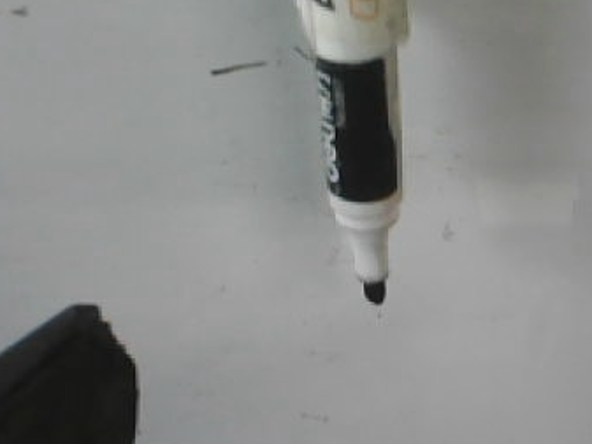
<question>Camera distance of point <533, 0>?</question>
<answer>roughly 16.7 cm</answer>
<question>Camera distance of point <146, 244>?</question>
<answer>roughly 20.2 cm</answer>
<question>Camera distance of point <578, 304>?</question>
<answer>roughly 22.0 cm</answer>
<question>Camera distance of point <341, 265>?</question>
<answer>roughly 20.8 cm</answer>
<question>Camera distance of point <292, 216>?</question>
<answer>roughly 19.9 cm</answer>
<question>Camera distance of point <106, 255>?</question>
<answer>roughly 20.3 cm</answer>
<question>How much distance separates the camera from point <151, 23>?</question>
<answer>roughly 16.8 cm</answer>
